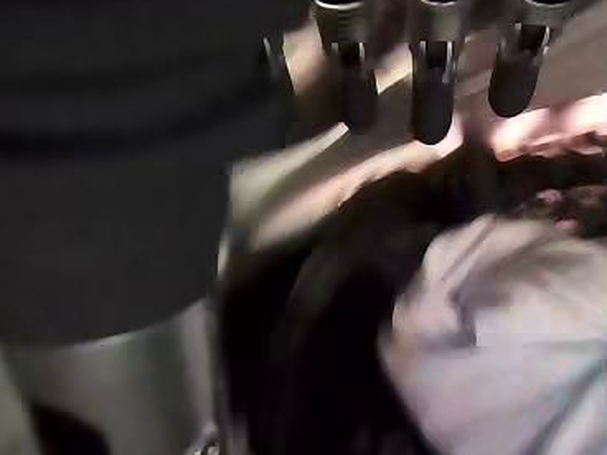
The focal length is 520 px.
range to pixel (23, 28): 5 centimetres.
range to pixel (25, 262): 7 centimetres.
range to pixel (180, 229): 7 centimetres.
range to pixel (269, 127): 7 centimetres.
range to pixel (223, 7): 5 centimetres.
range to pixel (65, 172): 6 centimetres.
